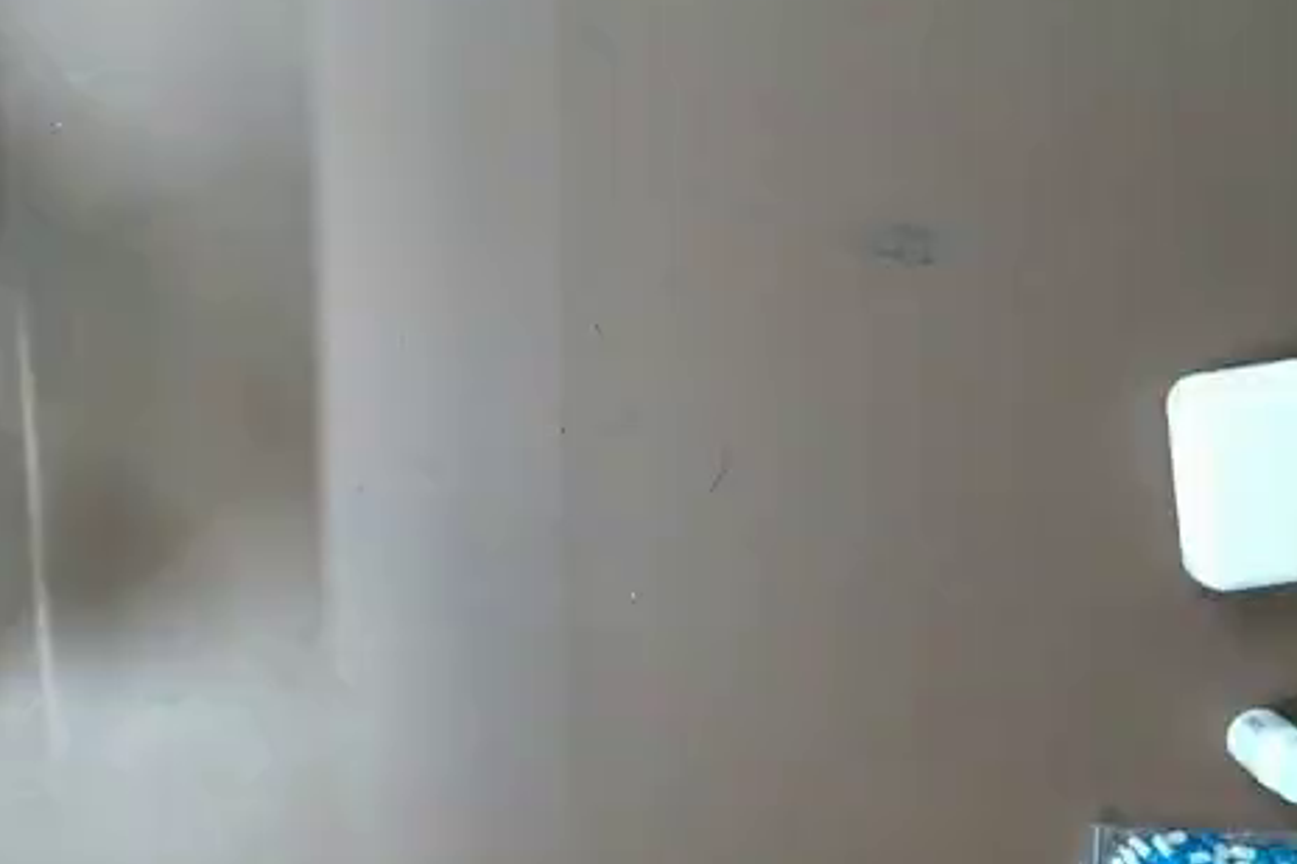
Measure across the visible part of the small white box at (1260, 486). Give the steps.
True size ≈ 10.6 cm
Opposite edges: (1246, 368), (1273, 584)
Apparent size = sqrt((1273 - 1246)^2 + (584 - 368)^2) = 218 px
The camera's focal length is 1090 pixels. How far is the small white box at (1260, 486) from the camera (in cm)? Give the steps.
Depth = focal length * true size / apparent size = 1090 * 10.6 / 218 = 53.0 cm
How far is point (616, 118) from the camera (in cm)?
54.3
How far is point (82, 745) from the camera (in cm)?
60.6
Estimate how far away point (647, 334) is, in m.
0.56
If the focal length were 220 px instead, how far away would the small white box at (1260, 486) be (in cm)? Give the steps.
Depth = focal length * true size / apparent size = 220 * 10.6 / 218 = 10.7 cm
